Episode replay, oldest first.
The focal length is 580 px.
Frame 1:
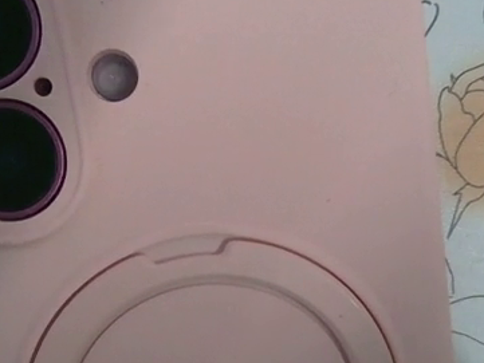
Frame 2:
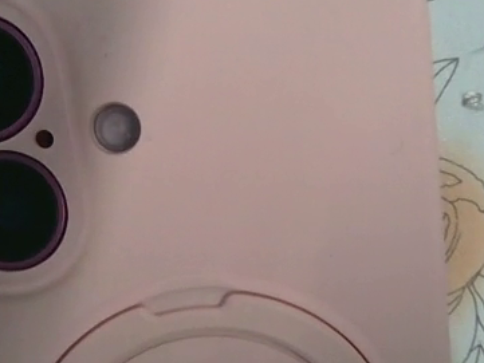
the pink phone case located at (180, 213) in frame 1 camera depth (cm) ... 8.1
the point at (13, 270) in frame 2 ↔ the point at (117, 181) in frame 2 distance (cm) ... 1.9
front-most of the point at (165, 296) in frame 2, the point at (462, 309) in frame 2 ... point at (165, 296) in frame 2
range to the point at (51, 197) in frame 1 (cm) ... 7.8
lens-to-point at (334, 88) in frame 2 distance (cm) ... 7.8
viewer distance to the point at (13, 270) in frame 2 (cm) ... 7.6
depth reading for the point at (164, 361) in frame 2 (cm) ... 7.7
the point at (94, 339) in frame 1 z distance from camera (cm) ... 8.1
